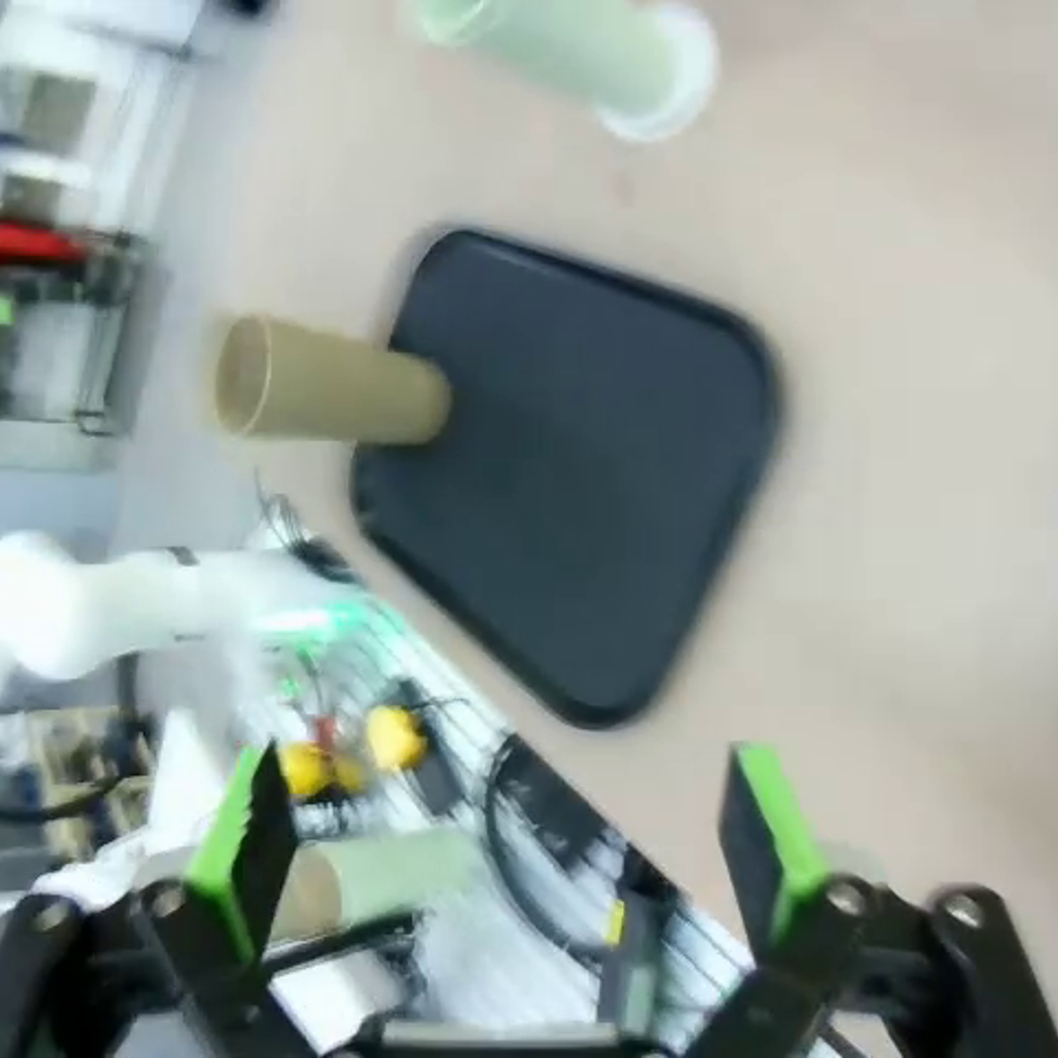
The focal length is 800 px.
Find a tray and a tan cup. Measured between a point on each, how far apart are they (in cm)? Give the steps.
Tray: at (585, 461), depth ≈ 48.8 cm
Tan cup: at (329, 378), depth ≈ 50.1 cm
Difference in the image plane ≈ 17.3 cm
Depth difference = 50.1 − 48.8 = 1.3 cm
Total distance = √(difference in the image plane² + depth difference²) = √(17.3² + 1.3²) = 17.3 cm
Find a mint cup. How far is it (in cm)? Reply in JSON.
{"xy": [571, 45], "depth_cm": 35.9}
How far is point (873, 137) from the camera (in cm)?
34.3
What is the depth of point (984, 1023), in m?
0.07
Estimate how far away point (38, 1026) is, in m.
0.07
